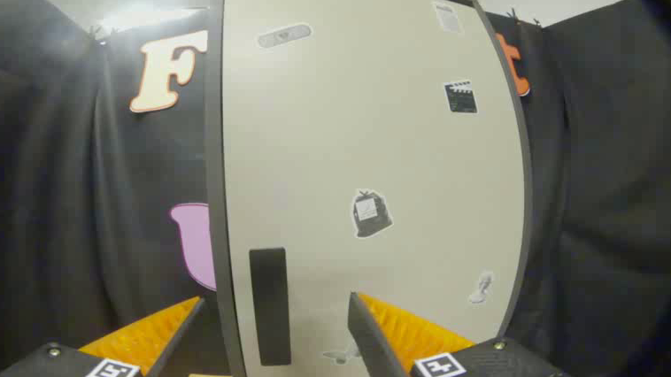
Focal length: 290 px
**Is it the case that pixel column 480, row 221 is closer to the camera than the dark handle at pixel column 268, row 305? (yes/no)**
No.

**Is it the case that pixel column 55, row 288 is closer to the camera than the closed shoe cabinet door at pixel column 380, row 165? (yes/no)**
No.

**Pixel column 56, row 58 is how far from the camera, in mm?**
459

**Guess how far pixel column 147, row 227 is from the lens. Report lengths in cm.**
63.7

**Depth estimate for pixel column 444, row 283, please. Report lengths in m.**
0.279

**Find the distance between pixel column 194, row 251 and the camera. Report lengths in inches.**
25.8

